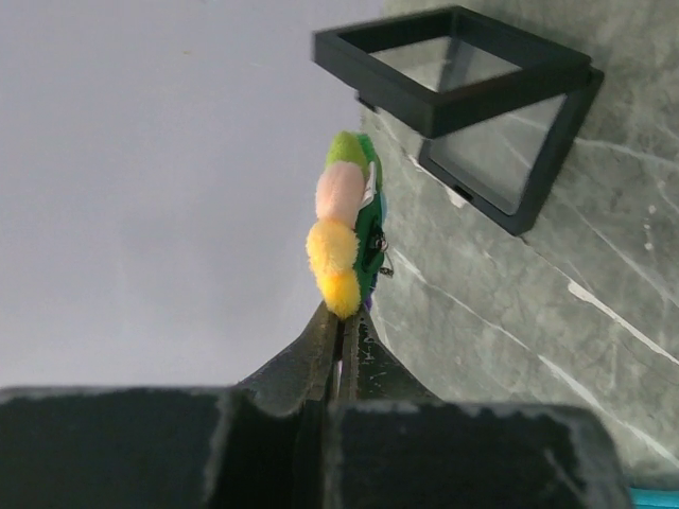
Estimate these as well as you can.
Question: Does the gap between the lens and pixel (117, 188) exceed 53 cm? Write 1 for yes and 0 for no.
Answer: 0

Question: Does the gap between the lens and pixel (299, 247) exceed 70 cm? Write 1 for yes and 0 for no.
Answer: 0

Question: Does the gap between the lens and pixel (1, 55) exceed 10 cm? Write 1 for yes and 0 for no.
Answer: 1

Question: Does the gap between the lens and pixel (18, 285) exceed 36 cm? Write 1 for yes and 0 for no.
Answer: 0

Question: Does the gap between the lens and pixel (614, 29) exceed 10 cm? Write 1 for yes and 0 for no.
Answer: 1

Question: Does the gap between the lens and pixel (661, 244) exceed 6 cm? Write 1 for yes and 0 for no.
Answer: 1

